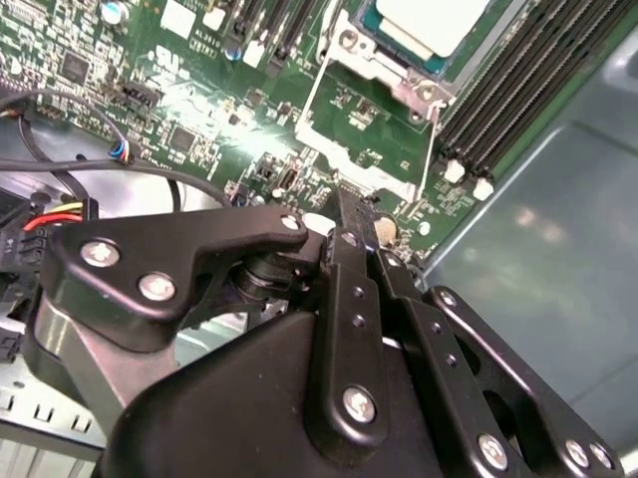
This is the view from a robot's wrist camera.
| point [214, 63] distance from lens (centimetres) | 19.0 |
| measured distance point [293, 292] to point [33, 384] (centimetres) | 16.1 |
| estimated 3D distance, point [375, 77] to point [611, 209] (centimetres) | 11.5 |
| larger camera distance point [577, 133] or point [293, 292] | point [577, 133] |
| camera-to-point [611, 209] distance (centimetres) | 15.6 |
